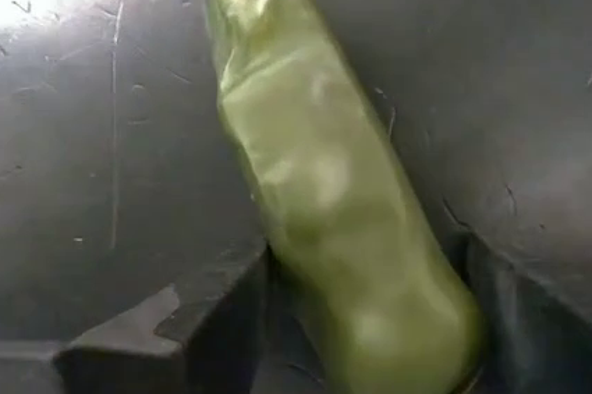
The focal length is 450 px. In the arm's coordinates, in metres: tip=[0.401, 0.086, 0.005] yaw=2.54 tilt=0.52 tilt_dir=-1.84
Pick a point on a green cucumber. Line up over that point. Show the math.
Green cucumber: at (328, 194)
Spot straight below the gripper: (373, 248)
Error right in the picture: about -0.007 m
Error up in the picture: about 0.011 m
Picture right, in the arm's axes = (cos(yaw), sin(yaw)) = (cos(2.54), sin(2.54)) = (-0.824, 0.566)
Picture up, in the arm's axes = (-sin(yaw), cos(yaw)) = (-0.566, -0.824)
Move = error right * picture right + error up * picture up = -0.007 * (-0.824, 0.566) + 0.011 * (-0.566, -0.824) = (0.000, -0.013) m
Goal = tip + move = (0.401, 0.086) + (0.000, -0.013) = (0.401, 0.073) m
Length of the move = sqrt(0.000^2 + (-0.013)^2) = 0.013 m
Lined up already (within 0.02 m)? 0.013 < 0.02, so yes
